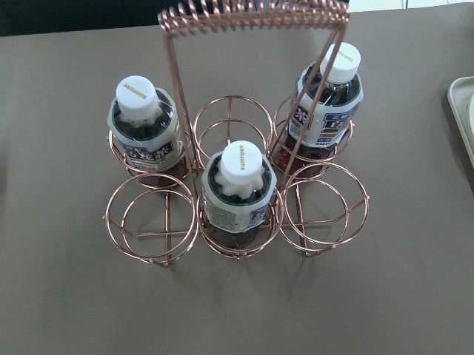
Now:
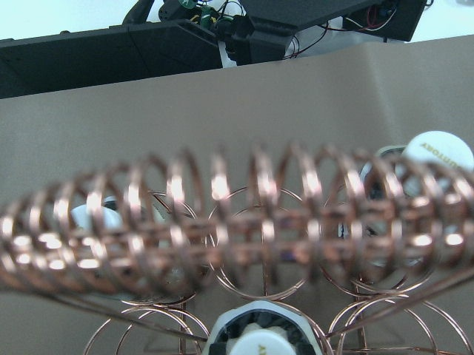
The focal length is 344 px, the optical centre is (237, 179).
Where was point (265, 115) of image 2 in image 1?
[230, 60]
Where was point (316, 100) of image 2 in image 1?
[269, 51]
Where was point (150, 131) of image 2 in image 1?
[135, 69]
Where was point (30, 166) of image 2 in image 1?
[29, 94]
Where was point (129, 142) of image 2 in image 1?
[117, 77]
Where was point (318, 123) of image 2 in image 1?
[271, 69]
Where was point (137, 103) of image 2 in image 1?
[123, 47]
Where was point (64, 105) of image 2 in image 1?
[57, 45]
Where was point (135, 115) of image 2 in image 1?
[122, 56]
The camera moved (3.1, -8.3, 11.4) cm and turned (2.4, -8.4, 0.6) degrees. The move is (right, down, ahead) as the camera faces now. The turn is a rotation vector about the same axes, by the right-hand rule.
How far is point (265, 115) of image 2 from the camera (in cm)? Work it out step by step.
In image 1: (230, 60)
Lens distortion: small
Corrected for the turn = (230, 60) rotated by (-2.4, 8.4, -0.6) degrees = (279, 75)
Disparity in y = 75 - 115 = -40 px
Pixels from centre = 75 - 179 = -104 px
Depth = (focal length * move down - pixels from centre * move ahead) / disparity = (344 * (-8.3) - (-104) * 11.4) / (-40) = (-2855.2 - (-1185.6)) / (-40) = -1669.6 / (-40) = 41.7 cm
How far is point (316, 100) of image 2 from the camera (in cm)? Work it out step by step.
In image 1: (269, 51)
Lens distortion: small
Corrected for the turn = (269, 51) rotated by (-2.4, 8.4, -0.6) degrees = (319, 64)
Disparity in y = 64 - 100 = -36 px
Pixels from centre = 64 - 179 = -115 px
Depth = (focal length * move down - pixels from centre * move ahead) / disparity = (344 * (-8.3) - (-115) * 11.4) / (-36) = (-2855.2 - (-1311)) / (-36) = -1544.2 / (-36) = 42.9 cm
